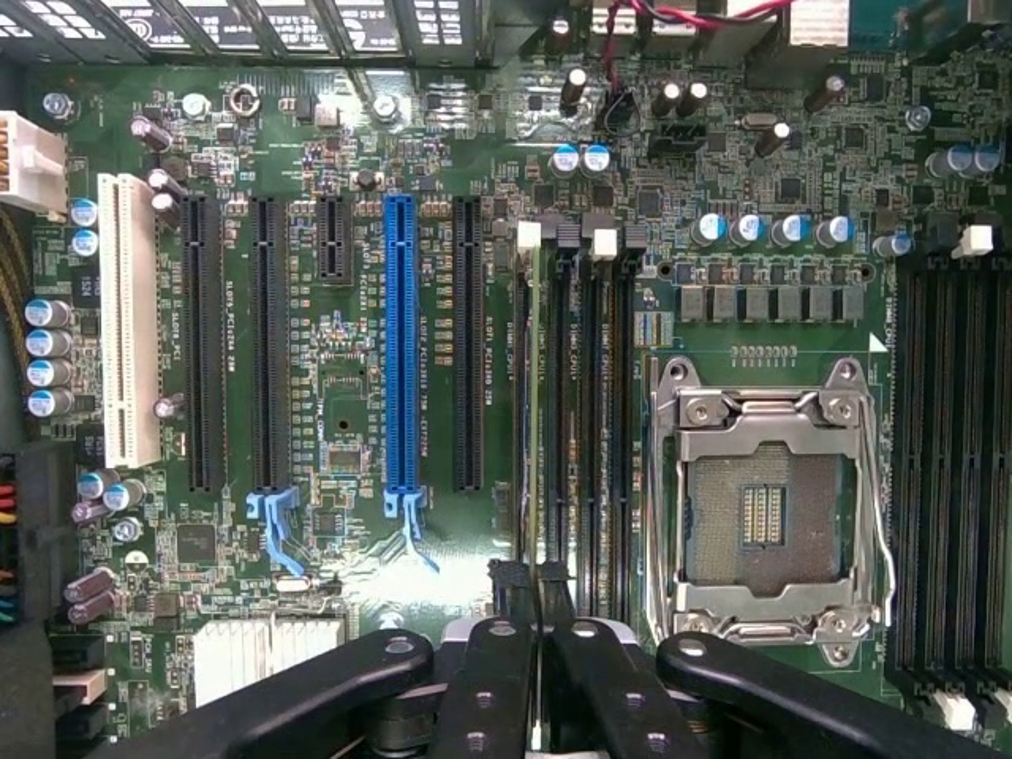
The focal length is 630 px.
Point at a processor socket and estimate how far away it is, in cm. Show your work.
Location: (764, 522)
Opposite edges: (768, 642), (770, 387)
Apparent size = √((770 - 768)² + (642 - 387)²) = 255 px
Physical size ≈ 8.3 cm
Distance = focal length · physical size / apparent size = 630 · 8.3 / 255 = 20.5 cm
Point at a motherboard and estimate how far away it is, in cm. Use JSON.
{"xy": [388, 331], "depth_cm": 19.0}
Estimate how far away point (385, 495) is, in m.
0.189
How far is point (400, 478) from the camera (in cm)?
19.1
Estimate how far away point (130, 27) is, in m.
0.173
